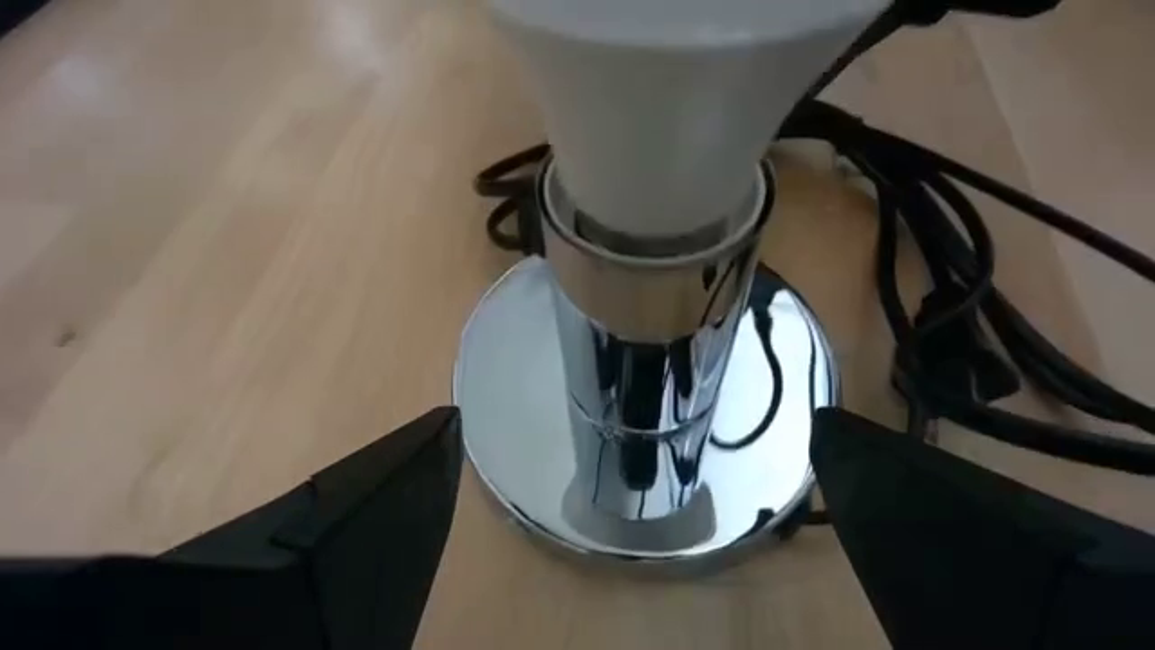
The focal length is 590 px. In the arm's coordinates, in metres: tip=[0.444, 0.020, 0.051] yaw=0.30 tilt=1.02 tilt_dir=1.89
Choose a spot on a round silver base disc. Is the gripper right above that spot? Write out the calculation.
Round silver base disc: at (668, 544)
Going straight down, the gripper lands at: (626, 543)
Error right in the image ~ 0.012 m
Error up in the image ~ 0.001 m
Image right, in the arm's axes = (cos(yaw), sin(yaw)) = (cos(0.30), sin(0.30)) = (0.955, 0.296)
Image up, in the arm's axes = (-sin(yaw), cos(yaw)) = (-0.296, 0.955)
Move = error right * image right + error up * image up = 0.012 * (0.955, 0.296) + 0.001 * (-0.296, 0.955) = (0.011, 0.005) m
Target = tip + move = (0.444, 0.020) + (0.011, 0.005) = (0.455, 0.025) m
Distance to move = sqrt(0.011**2 + 0.005**2) = 0.012 m
Lined up (within 0.02 m)? 0.012 < 0.02, so yes
